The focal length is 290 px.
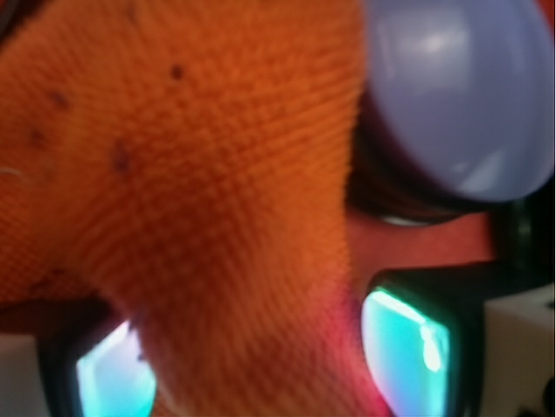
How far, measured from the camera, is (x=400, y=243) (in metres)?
0.088

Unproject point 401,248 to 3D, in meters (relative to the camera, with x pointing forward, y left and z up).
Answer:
(0.088, -0.043, -0.011)

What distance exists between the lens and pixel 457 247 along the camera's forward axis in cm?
9.2

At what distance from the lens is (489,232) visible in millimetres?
93

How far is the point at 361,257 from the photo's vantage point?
8.6 cm

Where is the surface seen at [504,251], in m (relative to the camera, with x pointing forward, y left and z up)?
(0.093, -0.083, -0.013)

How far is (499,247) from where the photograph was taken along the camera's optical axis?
9.3 cm

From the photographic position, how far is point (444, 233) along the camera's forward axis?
90 millimetres

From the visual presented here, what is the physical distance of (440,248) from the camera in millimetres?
91

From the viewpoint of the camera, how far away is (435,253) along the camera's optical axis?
3.56 inches

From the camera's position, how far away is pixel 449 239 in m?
0.091
